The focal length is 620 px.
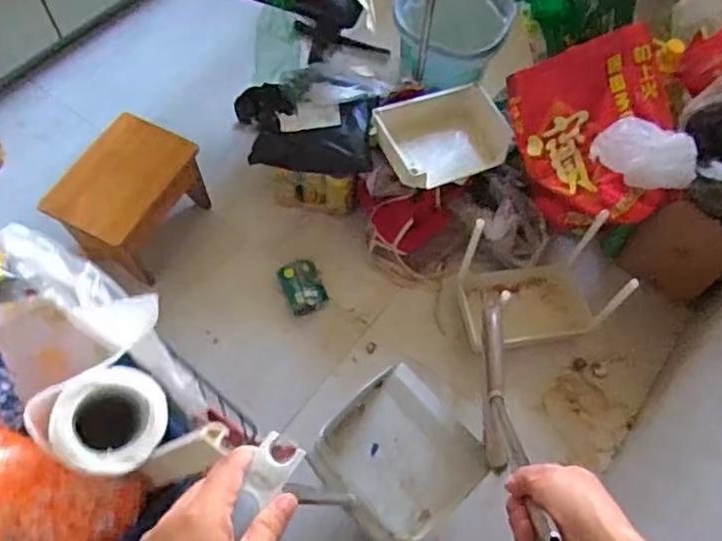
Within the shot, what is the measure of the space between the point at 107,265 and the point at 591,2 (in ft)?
4.030

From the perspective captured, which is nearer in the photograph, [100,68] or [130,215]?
[130,215]

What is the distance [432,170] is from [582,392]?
631 millimetres

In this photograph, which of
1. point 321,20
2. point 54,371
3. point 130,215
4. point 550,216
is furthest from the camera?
point 321,20

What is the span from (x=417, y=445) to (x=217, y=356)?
501 millimetres

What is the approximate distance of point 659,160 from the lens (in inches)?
50.90

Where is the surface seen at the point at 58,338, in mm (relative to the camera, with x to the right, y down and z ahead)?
(-281, 64, 605)

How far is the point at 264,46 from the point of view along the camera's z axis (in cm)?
142.5

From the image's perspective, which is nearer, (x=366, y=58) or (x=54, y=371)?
(x=54, y=371)

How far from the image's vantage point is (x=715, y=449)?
2.911 feet

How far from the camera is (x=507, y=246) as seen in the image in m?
1.541

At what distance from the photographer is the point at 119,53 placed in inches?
70.25

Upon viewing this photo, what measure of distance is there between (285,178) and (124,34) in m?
0.653

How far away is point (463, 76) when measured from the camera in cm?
159.3

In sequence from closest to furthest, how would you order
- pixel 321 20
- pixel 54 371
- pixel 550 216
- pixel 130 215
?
1. pixel 54 371
2. pixel 130 215
3. pixel 550 216
4. pixel 321 20

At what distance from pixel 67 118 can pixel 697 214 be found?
5.127ft

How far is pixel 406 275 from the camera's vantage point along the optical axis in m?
1.515

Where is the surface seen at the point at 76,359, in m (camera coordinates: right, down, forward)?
(-0.267, 0.084, 0.611)

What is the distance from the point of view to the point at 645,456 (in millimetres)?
1221

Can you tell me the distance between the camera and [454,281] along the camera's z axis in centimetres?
151.3

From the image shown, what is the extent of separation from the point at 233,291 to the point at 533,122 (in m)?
0.779

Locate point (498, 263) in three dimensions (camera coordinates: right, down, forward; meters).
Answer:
(0.347, -0.019, 1.548)

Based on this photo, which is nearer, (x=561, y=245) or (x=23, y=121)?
(x=561, y=245)
